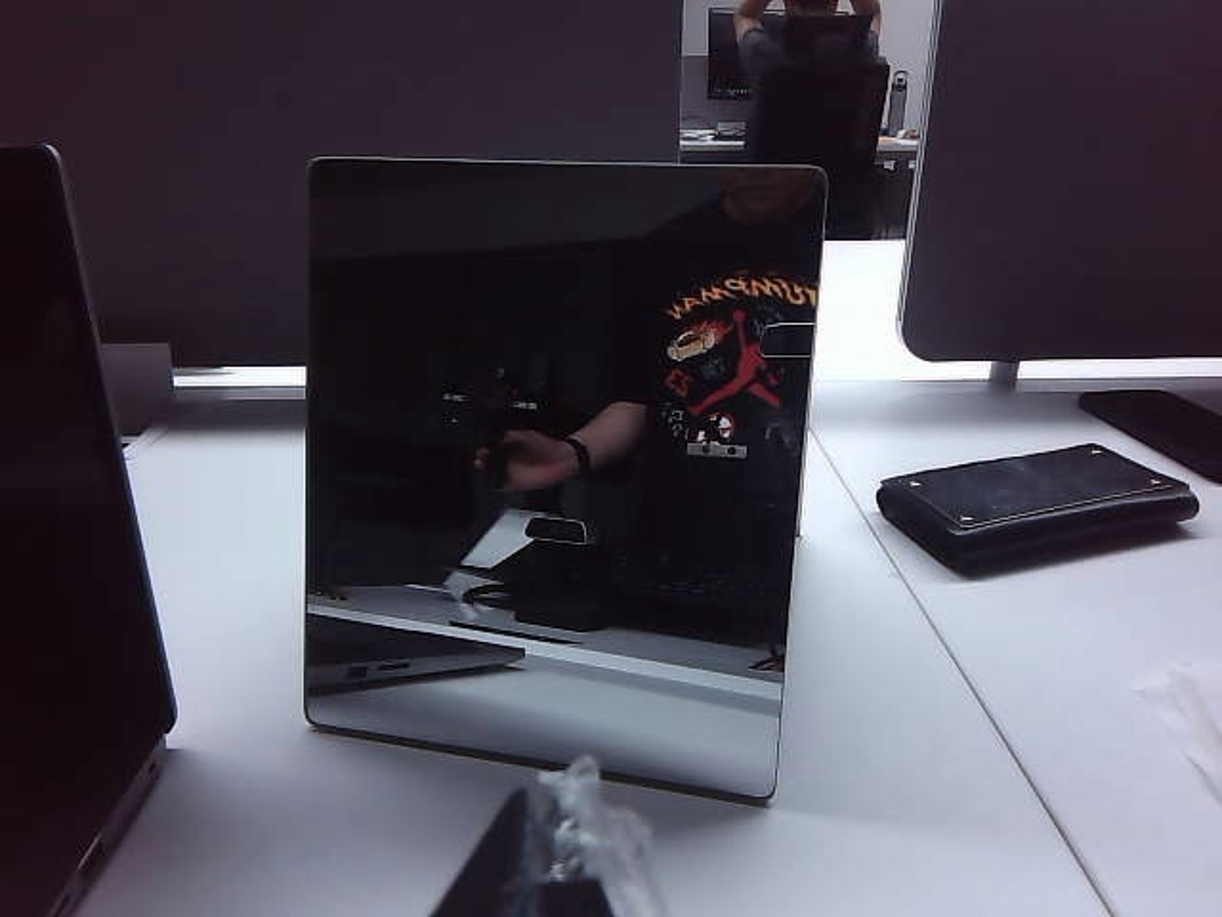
### Which is nearer the left edge of the frame, the monitor or the lid?
The lid.

### For someone behind the camera facing the same way, is the lid on their right-hand side?
No.

### Which direction, right or left, would you tug the monitor to get it nearer the middle of the image?
Left.

### If the monitor were perfectly sharp in this shot, would any blur on the lid come from it being behind the focus or in front of the focus?
In front of the focus.

